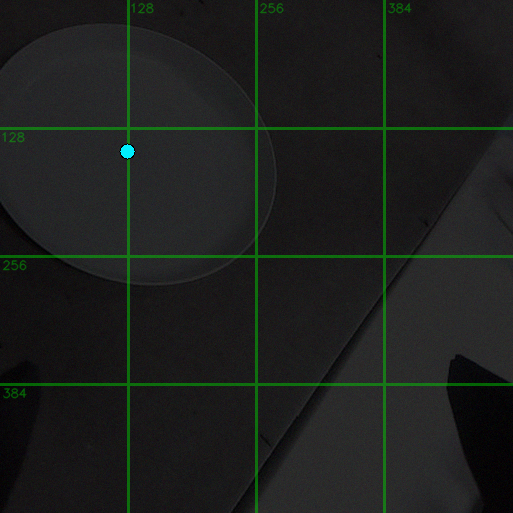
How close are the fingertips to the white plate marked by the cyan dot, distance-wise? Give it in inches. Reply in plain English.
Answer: Estimated at 11.2 in.
